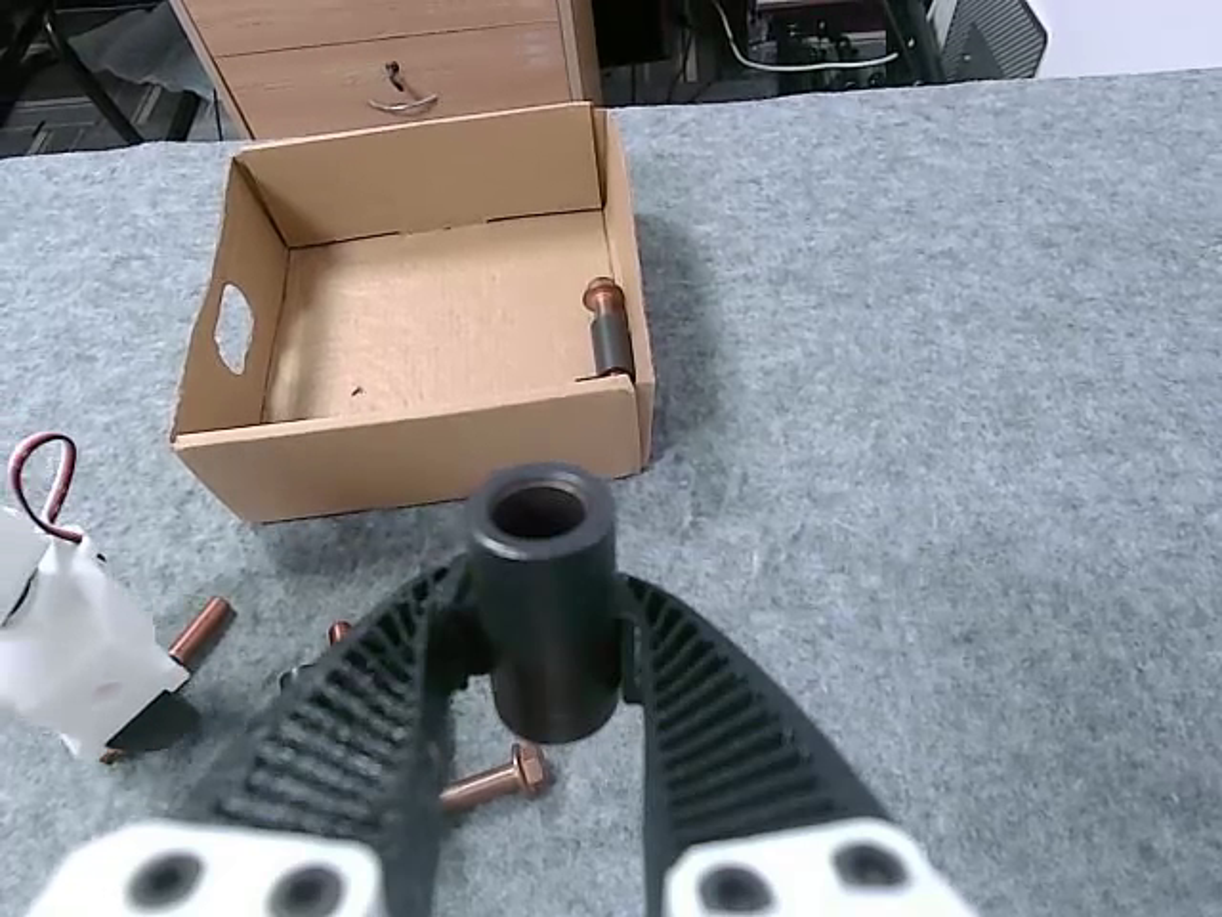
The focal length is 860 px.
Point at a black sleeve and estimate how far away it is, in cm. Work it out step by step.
Location: (547, 597)
Endpoints: (474, 607), (615, 600)
Span in pixels = √((615 − 474)² + (607 − 600)²) = 141 px
Real span ≈ 2.0 cm
Depth = focal length × real span ÷ span in pixels = 860 × 2.0 ÷ 141 = 12.2 cm
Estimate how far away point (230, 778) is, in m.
0.089
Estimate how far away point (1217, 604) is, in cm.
33.0
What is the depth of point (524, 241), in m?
0.474
